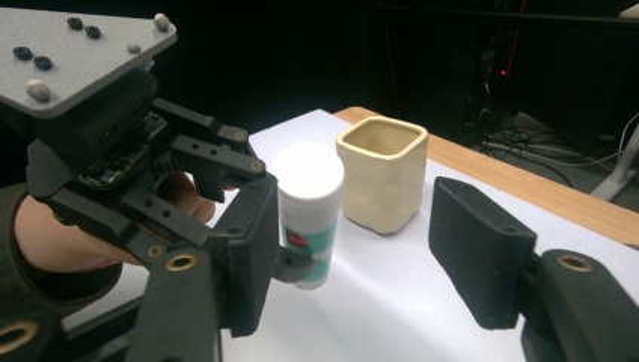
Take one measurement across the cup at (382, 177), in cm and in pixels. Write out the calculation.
Real size ~ 13.5 cm
Edge pixels: (382, 116), (382, 233)
Apparent size = 233 - 116 = 117 px
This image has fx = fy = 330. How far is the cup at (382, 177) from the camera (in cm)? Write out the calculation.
Distance from the camera = focal length * real size / apparent size = 330 * 13.5 / 117 = 38.1 cm
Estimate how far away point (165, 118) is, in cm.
17.9
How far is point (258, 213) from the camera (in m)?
0.078
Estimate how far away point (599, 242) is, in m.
0.345
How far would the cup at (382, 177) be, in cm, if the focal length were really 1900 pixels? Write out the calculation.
Distance from the camera = focal length * real size / apparent size = 1900 * 13.5 / 117 = 219.2 cm
